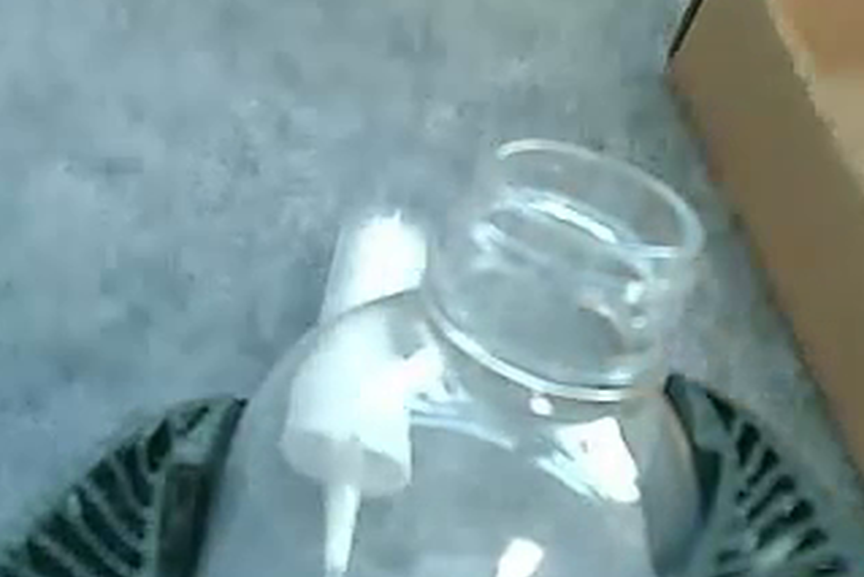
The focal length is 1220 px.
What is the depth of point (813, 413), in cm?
21.1
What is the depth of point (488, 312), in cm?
10.0
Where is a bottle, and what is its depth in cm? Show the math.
Position in the image: (453, 521)
Opposite edges: (230, 452), (678, 557)
Size in pixels = sqrt((678 - 230)^2 + (557 - 452)^2) = 460 px
Physical size ≈ 4.0 cm
Depth = focal length * physical size / size in pixels = 1220 * 4.0 / 460 = 10.6 cm
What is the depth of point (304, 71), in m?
0.24
